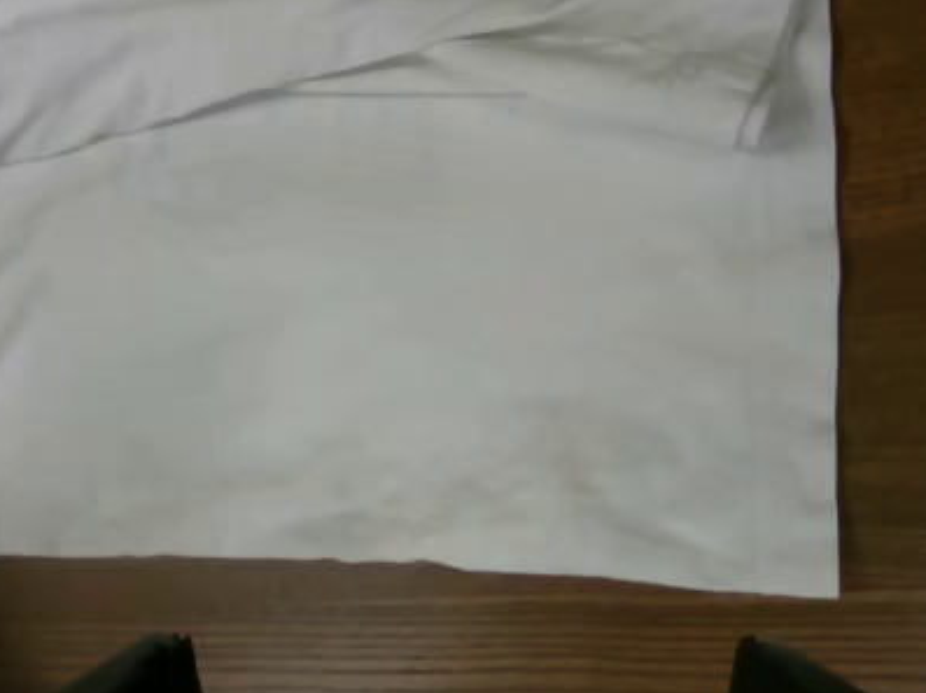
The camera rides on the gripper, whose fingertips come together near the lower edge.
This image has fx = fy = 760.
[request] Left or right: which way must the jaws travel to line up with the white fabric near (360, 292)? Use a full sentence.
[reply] The lateral correction needed for the white fabric is to the left.
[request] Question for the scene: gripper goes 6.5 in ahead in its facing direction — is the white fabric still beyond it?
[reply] yes
